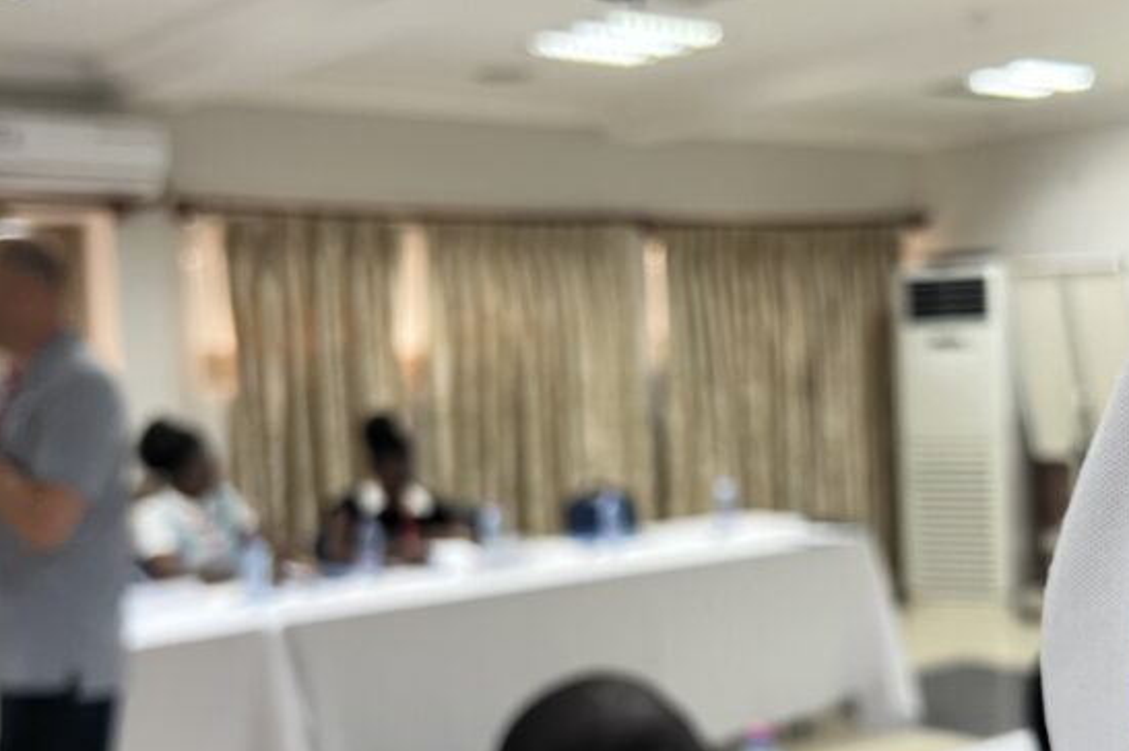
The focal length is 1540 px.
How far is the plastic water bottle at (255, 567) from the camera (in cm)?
443.8
